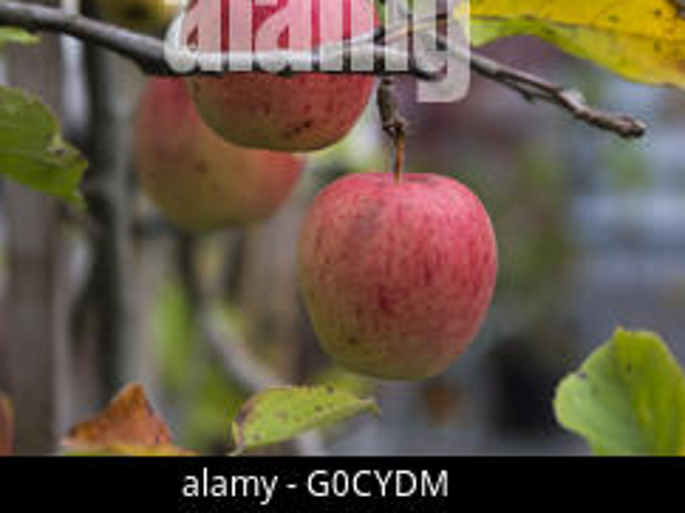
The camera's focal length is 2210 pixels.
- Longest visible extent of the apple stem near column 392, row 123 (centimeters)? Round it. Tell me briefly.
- Best guess, 4 cm.
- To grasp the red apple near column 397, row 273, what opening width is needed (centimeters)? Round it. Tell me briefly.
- 7 cm
